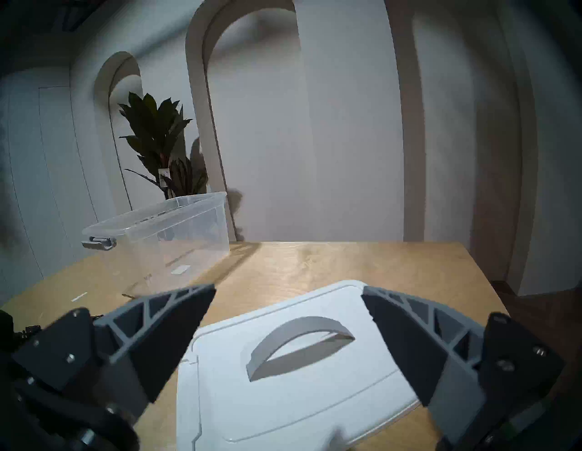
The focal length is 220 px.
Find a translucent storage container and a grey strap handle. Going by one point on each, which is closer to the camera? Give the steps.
Translucent storage container: pixel (156, 248), depth ≈ 37.6 cm
Grey strap handle: pixel (296, 328), depth ≈ 22.7 cm
Compare the depths: 22.7 < 37.6
Closer to the camera: grey strap handle
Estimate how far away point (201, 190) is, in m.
1.630
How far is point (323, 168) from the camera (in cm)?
133.0
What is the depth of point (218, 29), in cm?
139.9
